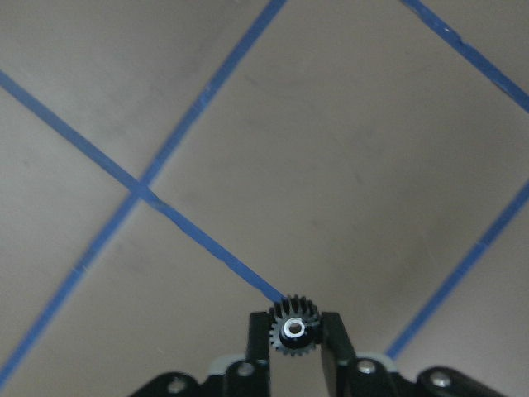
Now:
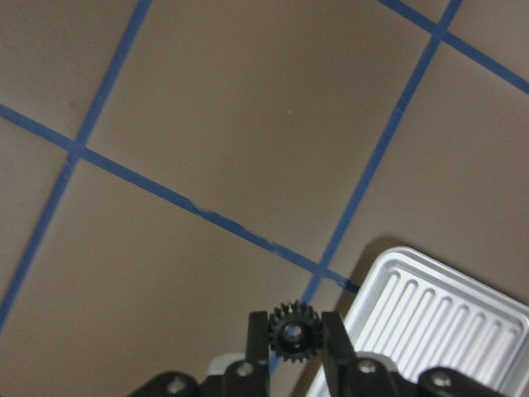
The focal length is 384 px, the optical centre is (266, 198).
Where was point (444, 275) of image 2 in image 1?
out of view
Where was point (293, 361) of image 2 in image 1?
on the gripper
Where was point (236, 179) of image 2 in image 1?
out of view
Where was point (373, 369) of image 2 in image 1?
on the gripper
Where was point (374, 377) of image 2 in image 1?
on the gripper
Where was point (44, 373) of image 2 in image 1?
out of view
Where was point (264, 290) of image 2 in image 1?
out of view
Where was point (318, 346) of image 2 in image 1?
on the gripper
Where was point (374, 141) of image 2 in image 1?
out of view
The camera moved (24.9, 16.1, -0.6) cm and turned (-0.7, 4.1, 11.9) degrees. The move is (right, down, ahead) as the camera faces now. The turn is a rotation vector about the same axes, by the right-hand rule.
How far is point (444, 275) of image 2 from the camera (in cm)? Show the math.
Same point in image 1: out of view, so can't triangulate
Depth ≈ 36.5 cm
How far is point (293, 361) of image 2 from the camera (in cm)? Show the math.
Same point in image 1: it moves with the camera, so can't triangulate
Depth ≈ 13.9 cm
